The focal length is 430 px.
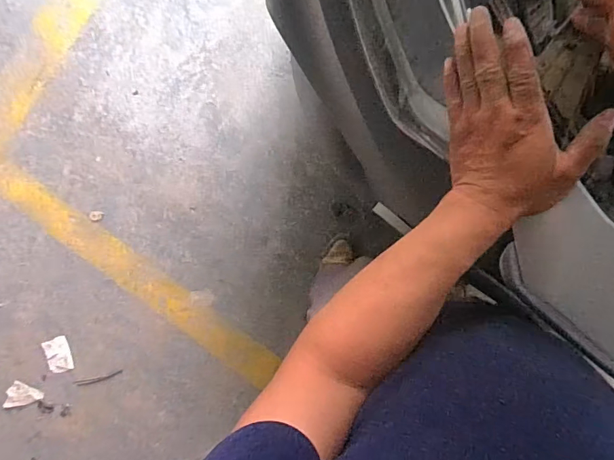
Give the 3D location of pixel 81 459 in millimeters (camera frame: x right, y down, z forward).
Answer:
(-744, 761, 1440)

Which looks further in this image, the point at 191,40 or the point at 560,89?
the point at 191,40

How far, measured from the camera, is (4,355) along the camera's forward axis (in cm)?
142.1

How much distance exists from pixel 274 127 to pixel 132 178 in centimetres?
46.4

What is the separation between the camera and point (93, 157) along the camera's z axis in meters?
1.32

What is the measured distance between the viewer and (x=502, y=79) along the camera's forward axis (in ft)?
1.15

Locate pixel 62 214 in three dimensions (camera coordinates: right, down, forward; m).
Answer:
(-0.748, -0.047, 1.336)

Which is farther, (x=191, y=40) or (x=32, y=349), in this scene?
(x=32, y=349)

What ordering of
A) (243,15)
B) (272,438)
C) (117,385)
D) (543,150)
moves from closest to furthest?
(272,438) < (543,150) < (243,15) < (117,385)

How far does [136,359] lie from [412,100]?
1.27 m

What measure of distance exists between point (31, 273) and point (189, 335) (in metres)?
0.54

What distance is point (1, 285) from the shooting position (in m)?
1.40

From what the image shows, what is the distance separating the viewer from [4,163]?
4.423 feet

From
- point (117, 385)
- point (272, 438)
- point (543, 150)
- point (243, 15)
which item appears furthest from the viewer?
point (117, 385)

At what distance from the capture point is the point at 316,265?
134.5cm

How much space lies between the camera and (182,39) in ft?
4.21

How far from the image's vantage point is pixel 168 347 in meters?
1.38

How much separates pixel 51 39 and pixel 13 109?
0.24 meters

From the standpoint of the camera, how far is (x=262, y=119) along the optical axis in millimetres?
1306

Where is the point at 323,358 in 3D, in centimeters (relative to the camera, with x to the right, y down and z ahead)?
(1.4, 10.8, 35.9)

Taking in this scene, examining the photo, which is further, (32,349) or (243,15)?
(32,349)

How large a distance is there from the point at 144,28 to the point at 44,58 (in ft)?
1.00

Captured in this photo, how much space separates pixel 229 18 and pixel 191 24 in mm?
111
